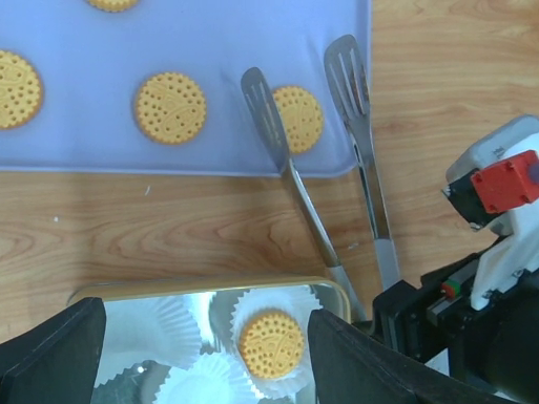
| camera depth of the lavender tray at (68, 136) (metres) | 0.297 |
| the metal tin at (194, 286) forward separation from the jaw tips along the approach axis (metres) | 0.082 |
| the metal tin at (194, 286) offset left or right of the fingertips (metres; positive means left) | 0.008 |
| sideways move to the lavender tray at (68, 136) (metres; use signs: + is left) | 0.093 |
